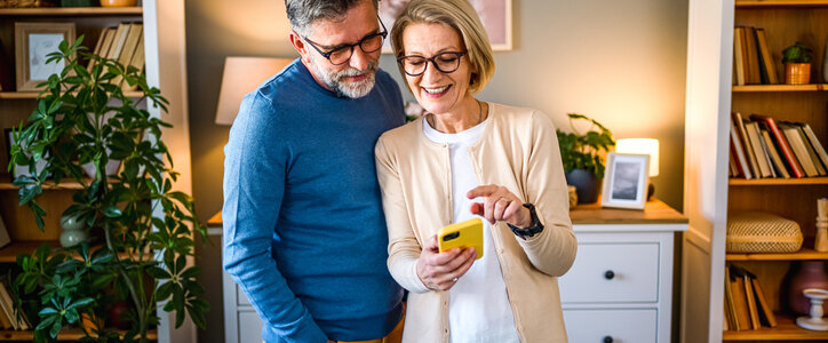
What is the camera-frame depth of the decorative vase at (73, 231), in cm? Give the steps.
Edges: (70, 214), (70, 247)
True size across the line of sight ≈ 12.9 cm
Size in the image = 247 − 214 = 33 px
Focal length ≈ 650 px
Depth = focal length × true size ÷ size in the image = 650 × 12.9 ÷ 33 = 254.1 cm
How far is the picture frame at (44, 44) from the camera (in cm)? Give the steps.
Edges: (38, 22), (38, 91)
True size across the line of sight ≈ 28.1 cm
Size in the image = 91 − 22 = 69 px
Depth = focal length × true size ÷ size in the image = 650 × 28.1 ÷ 69 = 264.7 cm
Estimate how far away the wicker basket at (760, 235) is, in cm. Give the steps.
Edges: (726, 233), (803, 233)
True size across the line of sight ≈ 31.3 cm
Size in the image = 803 − 726 = 77 px
Depth = focal length × true size ÷ size in the image = 650 × 31.3 ÷ 77 = 264.2 cm
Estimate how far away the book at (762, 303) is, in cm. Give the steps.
Edges: (751, 274), (774, 326)
True size across the line of sight ≈ 24.5 cm
Size in the image = √((774 − 751)² + (326 − 274)²) = 57 px
Depth = focal length × true size ÷ size in the image = 650 × 24.5 ÷ 57 = 279.4 cm
